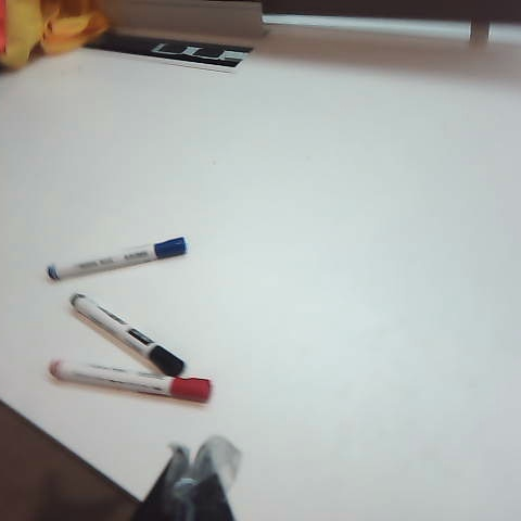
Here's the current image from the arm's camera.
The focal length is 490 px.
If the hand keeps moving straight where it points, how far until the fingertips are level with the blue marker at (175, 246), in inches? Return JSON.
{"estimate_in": 14.8}
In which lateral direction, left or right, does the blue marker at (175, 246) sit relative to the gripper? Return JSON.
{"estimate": "left"}
